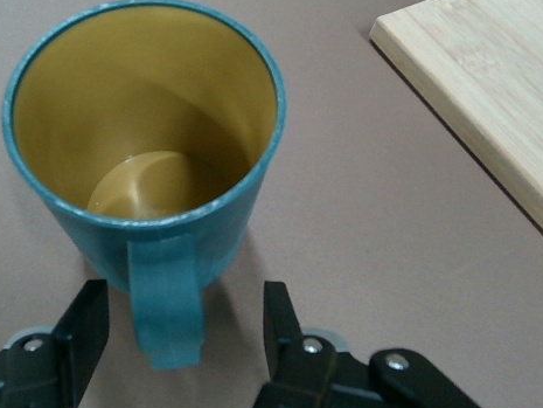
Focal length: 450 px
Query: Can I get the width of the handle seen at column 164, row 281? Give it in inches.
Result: 0.7 inches.
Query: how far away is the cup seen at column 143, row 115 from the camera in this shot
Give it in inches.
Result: 7.9 inches.
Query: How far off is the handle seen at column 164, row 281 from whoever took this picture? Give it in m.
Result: 0.116 meters.
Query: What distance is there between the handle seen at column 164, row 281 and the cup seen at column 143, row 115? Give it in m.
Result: 0.100 meters.
